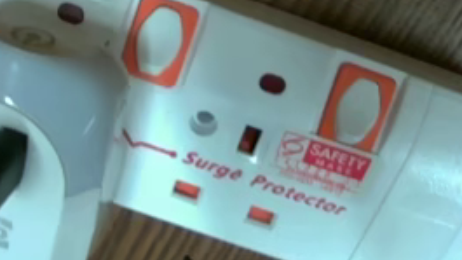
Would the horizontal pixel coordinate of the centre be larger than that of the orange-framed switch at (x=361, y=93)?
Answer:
No.
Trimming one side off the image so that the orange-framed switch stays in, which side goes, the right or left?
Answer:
Left.
